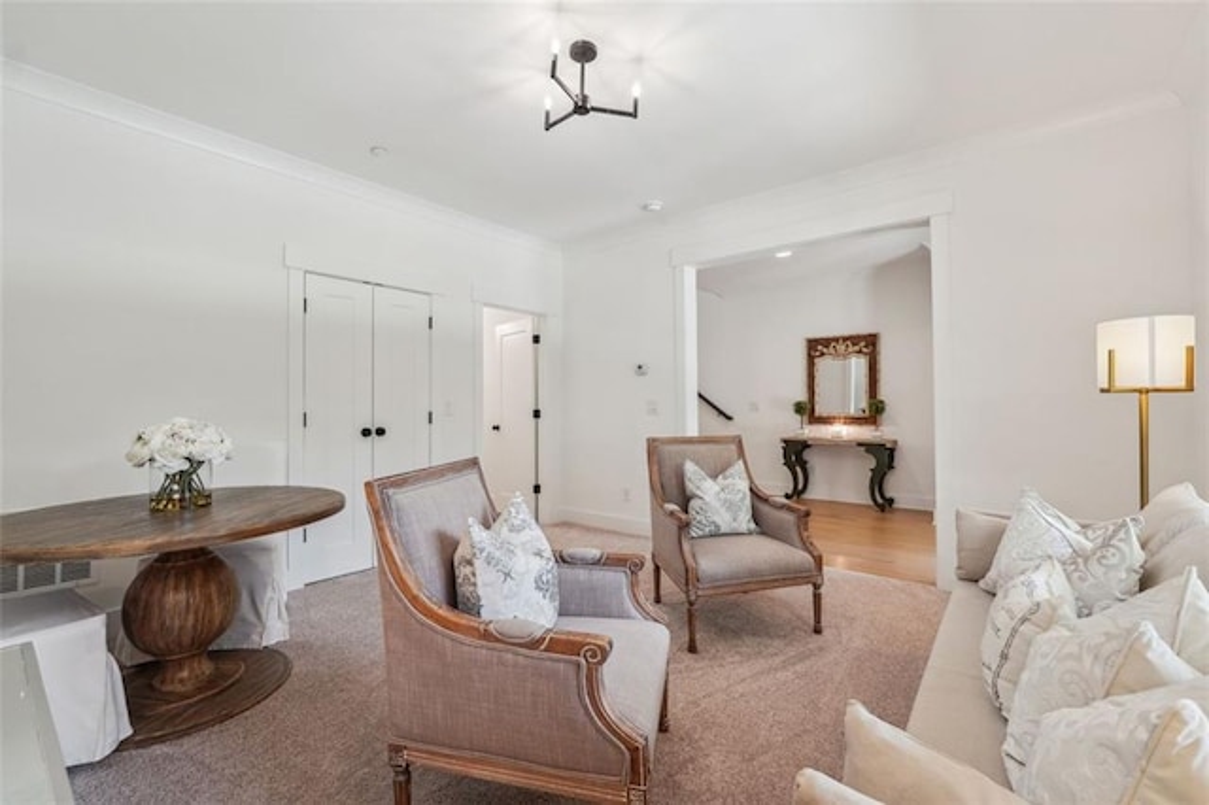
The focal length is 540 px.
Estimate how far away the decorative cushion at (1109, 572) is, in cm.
138.4
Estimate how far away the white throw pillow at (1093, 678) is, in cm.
89.7
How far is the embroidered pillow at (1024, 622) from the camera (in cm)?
121.3
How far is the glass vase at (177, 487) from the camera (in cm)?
225.6
